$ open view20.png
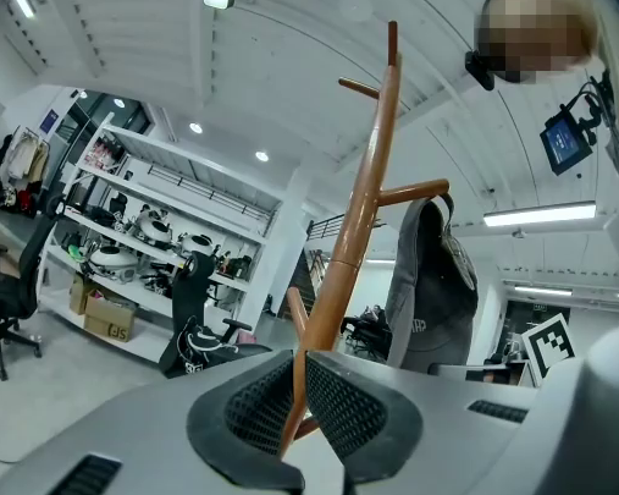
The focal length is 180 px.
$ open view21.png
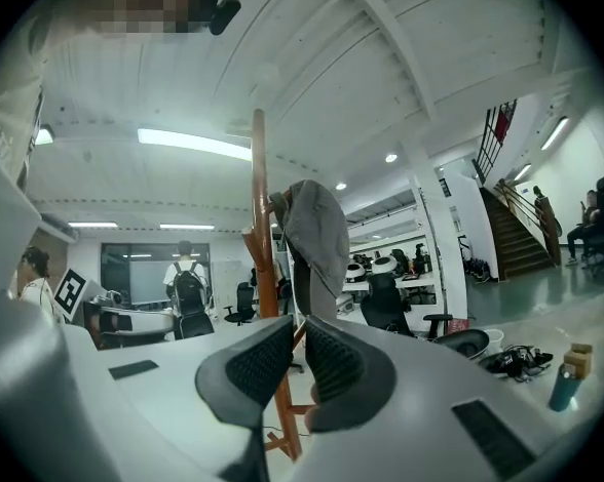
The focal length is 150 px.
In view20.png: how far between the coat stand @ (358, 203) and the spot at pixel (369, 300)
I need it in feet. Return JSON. {"value_ft": 17.2}
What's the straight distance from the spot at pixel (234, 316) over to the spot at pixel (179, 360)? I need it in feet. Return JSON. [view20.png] {"value_ft": 3.4}
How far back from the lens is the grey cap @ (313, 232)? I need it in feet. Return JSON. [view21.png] {"value_ft": 0.7}
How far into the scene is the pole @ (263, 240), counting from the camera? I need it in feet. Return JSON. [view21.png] {"value_ft": 0.9}
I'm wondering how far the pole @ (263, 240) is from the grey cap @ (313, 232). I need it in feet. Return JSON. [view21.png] {"value_ft": 0.3}
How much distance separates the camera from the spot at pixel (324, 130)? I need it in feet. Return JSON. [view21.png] {"value_ft": 5.5}
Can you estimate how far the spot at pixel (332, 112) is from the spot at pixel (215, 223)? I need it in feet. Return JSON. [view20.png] {"value_ft": 5.2}
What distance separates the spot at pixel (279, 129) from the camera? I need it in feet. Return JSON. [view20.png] {"value_ft": 7.2}
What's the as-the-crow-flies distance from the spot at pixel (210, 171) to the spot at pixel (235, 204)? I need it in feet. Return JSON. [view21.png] {"value_ft": 4.2}
